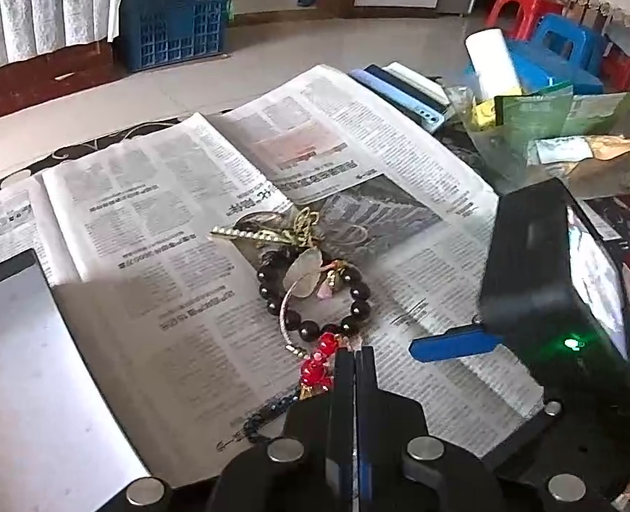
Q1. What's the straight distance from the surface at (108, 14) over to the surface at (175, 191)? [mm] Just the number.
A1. 1319

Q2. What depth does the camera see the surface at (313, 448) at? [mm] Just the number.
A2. 84

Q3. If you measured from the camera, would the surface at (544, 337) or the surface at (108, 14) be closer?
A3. surface at (544, 337)

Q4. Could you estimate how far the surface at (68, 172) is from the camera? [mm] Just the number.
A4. 393

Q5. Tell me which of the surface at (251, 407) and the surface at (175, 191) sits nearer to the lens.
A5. surface at (251, 407)

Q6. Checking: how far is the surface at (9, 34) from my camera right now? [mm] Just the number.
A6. 1089

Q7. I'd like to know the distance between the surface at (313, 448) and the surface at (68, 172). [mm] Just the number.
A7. 414

